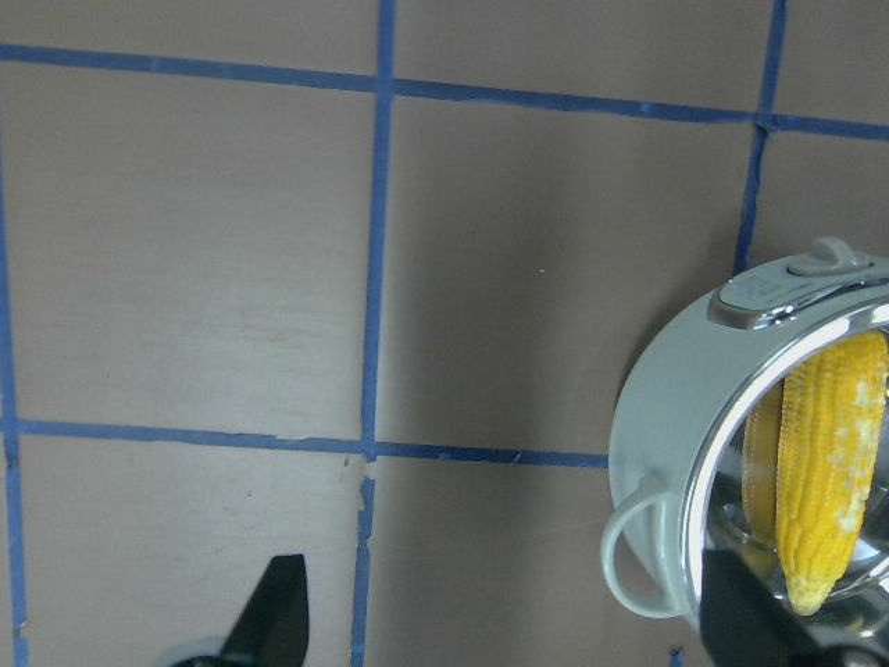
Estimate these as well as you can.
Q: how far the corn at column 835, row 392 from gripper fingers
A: 11.1 in
